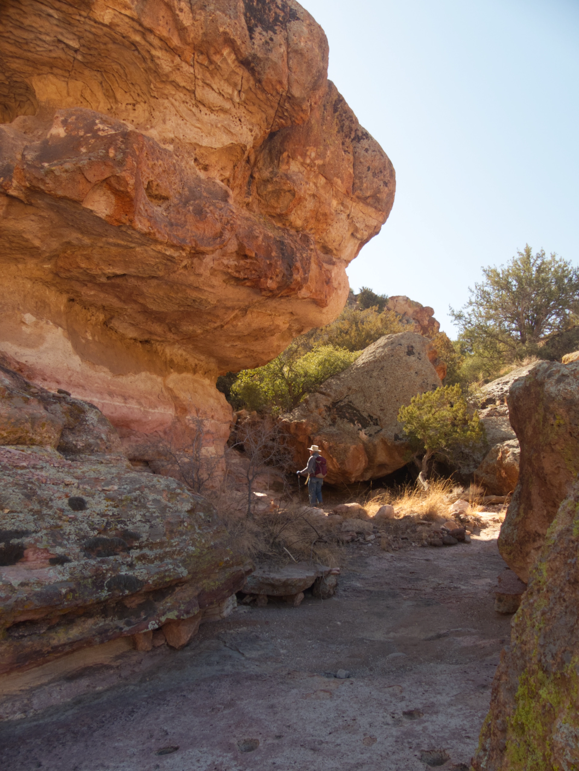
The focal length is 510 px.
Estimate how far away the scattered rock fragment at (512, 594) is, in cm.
416.0
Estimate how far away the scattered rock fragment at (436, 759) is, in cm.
211.7
